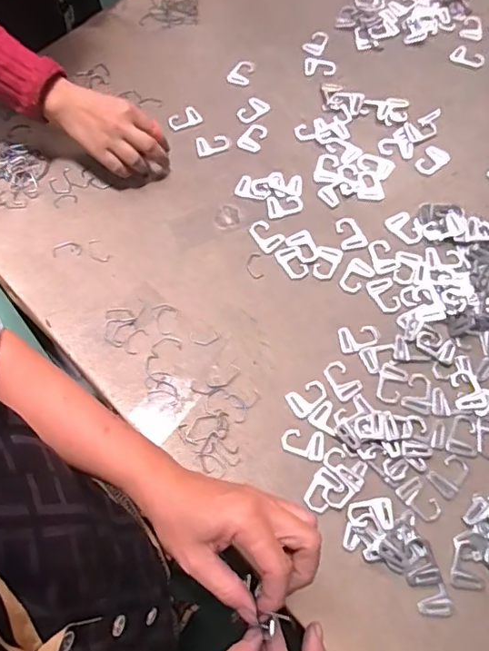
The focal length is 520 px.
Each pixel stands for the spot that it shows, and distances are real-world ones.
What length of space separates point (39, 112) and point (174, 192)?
0.622ft

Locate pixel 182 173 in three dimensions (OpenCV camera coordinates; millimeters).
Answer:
(-86, -195, 688)

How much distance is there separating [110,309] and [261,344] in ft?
0.580

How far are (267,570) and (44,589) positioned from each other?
0.143 metres

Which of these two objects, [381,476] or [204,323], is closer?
[381,476]

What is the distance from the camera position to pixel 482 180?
72.9 cm

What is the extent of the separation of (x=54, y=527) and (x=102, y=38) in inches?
29.18

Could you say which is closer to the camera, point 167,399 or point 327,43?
point 167,399

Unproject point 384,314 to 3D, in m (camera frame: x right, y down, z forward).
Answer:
(0.151, -0.010, 0.622)

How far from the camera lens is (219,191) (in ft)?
2.197

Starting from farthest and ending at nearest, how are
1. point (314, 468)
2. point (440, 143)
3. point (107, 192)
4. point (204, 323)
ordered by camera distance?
point (440, 143)
point (107, 192)
point (204, 323)
point (314, 468)

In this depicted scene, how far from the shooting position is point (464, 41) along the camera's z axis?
84.0cm

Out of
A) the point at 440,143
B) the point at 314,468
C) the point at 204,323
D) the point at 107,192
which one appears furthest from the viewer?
the point at 440,143

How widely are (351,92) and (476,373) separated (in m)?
0.419

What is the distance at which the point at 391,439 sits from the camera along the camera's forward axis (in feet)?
1.820

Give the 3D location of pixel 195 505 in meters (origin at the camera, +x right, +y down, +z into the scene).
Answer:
(-0.035, 0.124, 0.353)

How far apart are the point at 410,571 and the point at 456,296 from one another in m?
0.303

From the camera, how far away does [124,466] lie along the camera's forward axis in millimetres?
374

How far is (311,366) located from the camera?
0.587 meters

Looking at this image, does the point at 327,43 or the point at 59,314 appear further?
the point at 327,43

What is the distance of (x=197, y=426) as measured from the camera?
54.7 centimetres

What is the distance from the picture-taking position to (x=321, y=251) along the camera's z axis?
651mm

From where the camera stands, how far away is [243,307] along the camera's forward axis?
1.995 ft
